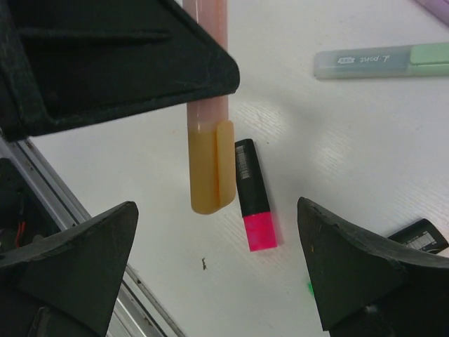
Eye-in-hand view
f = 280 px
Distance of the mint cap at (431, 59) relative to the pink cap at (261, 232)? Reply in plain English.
The 3D distance between the pink cap at (261, 232) and the mint cap at (431, 59) comes to 7.5 inches.

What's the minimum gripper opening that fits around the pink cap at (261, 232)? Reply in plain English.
Width-wise, the pink cap at (261, 232) comes in at 1.0 inches.

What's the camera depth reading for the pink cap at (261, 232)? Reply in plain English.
The estimated depth of the pink cap at (261, 232) from the camera is 9.7 inches.

